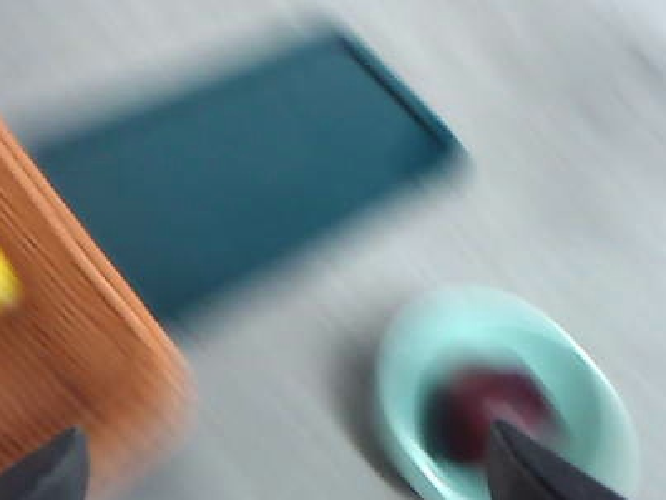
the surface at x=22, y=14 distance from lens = 49.0 centimeters.
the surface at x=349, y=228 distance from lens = 47.2 centimeters.
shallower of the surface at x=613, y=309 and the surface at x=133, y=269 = The surface at x=133, y=269.
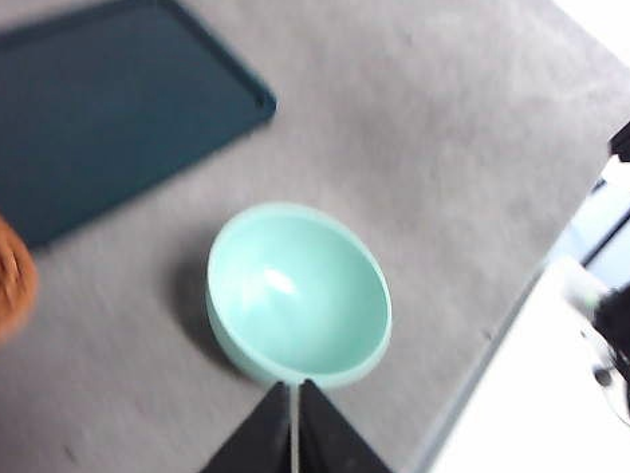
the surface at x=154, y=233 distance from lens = 41.6 centimeters.
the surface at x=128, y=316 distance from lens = 37.3 centimeters.
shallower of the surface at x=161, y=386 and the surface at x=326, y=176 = The surface at x=161, y=386.
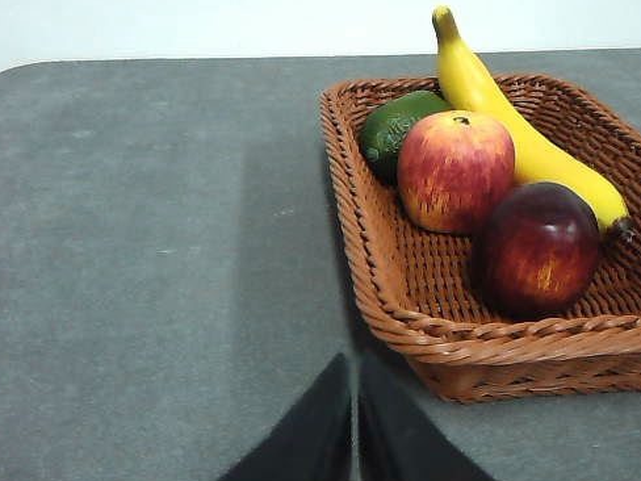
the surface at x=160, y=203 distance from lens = 42.4 centimeters.
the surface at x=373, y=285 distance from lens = 23.9 centimeters.
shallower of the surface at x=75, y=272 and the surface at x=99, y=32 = The surface at x=75, y=272.
